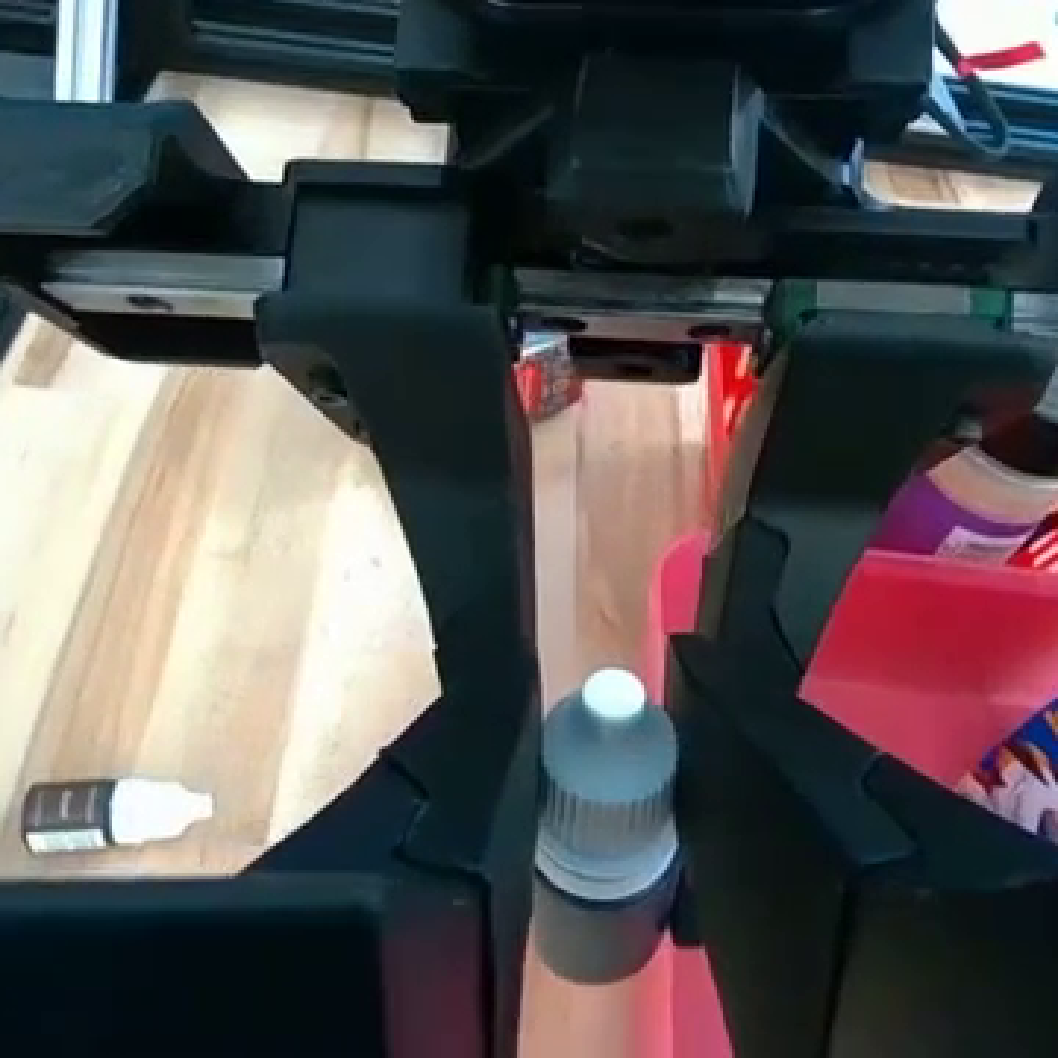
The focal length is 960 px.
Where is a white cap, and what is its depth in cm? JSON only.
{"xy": [160, 806], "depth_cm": 26.8}
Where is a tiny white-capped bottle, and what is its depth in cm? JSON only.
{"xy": [80, 812], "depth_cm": 26.1}
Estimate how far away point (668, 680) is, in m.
0.101
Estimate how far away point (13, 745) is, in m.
0.287
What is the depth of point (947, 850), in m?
0.061
